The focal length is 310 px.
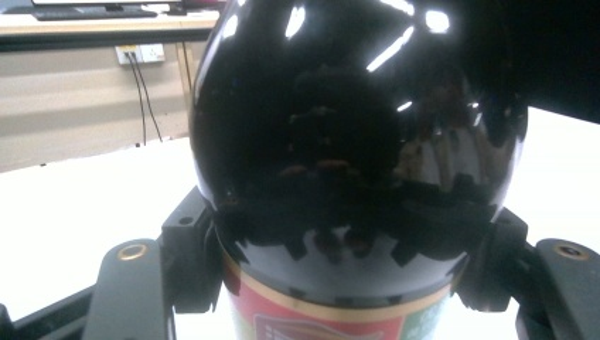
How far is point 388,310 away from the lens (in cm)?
6.5

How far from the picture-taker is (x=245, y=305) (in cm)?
7.7

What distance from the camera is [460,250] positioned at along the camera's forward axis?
6.1cm

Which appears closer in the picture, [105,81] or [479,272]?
[479,272]

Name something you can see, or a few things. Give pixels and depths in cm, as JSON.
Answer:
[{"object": "bottle", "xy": [358, 149], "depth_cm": 5.0}]

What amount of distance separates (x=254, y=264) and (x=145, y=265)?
2.3 cm

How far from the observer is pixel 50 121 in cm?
111.8

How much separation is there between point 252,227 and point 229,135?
0.019 metres

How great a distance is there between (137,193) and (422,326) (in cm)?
30.2

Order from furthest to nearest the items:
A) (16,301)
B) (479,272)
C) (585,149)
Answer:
(585,149) → (16,301) → (479,272)

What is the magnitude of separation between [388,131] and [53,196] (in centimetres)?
35.9

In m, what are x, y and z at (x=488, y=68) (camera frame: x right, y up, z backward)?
(0.031, 0.016, -0.049)

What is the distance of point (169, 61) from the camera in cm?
128.1

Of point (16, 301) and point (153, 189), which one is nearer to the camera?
point (16, 301)

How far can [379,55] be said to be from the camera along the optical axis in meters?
0.047

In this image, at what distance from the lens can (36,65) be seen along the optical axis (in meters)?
1.031

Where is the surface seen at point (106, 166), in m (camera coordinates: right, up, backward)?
(-0.236, 0.005, -0.372)

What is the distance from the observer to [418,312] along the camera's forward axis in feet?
0.223
